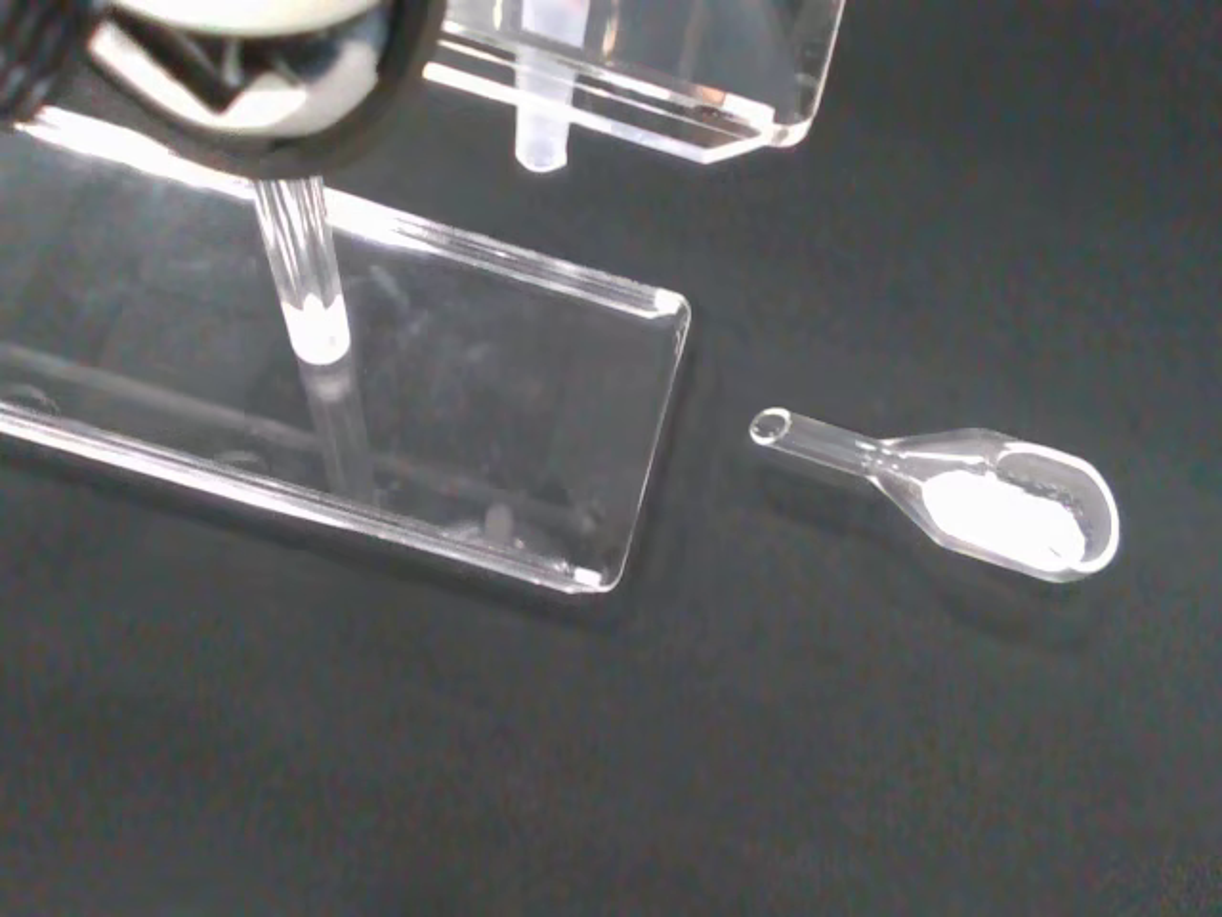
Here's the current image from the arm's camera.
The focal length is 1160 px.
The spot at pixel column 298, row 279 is 4.6cm above the table.
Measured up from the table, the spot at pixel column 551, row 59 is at 17.8cm.
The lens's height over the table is 30.6cm.
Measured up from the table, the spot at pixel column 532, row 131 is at 12.1cm.
